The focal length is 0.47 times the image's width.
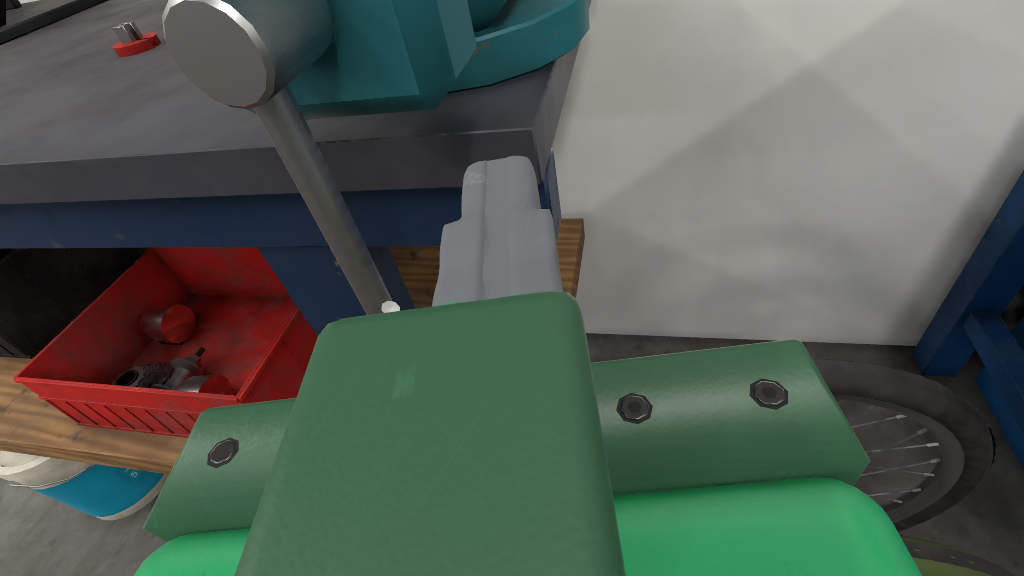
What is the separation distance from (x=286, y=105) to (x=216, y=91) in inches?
0.71

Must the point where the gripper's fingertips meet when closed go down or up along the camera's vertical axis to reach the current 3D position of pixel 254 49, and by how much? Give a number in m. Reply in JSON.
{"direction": "up", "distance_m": 0.032}

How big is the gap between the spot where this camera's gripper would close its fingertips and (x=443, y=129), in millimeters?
99

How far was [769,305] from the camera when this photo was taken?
108.7 centimetres

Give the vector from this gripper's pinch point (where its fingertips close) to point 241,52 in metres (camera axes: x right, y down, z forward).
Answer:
(-0.067, -0.032, -0.028)

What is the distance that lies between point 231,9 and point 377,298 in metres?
0.109

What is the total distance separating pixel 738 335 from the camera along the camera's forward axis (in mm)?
1171

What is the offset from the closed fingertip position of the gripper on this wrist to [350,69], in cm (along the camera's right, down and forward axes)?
(-5.2, -4.5, 1.0)

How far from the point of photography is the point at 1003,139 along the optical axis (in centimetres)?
76.1

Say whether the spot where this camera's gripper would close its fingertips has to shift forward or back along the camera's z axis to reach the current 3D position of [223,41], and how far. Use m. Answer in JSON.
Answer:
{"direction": "back", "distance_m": 0.029}

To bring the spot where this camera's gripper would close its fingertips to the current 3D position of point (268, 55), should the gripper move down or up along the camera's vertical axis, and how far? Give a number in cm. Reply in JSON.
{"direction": "up", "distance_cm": 3.2}

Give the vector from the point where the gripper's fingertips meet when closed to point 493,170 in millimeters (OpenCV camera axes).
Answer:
(-3, -5, -14)

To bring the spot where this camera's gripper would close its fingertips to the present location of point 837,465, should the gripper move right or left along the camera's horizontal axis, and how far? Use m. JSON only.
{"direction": "right", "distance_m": 0.040}

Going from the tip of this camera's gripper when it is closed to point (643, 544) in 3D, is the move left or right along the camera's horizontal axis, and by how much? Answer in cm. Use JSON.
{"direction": "right", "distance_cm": 1.7}

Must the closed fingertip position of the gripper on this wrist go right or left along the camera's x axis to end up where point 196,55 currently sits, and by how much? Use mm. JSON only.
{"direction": "left", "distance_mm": 81}

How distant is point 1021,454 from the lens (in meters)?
0.882

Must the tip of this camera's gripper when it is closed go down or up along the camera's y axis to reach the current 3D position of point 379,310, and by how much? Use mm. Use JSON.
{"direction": "down", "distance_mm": 38}

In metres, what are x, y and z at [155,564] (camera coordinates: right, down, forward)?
(-0.045, 0.035, 0.063)

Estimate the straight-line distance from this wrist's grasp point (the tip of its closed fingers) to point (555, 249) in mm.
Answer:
48
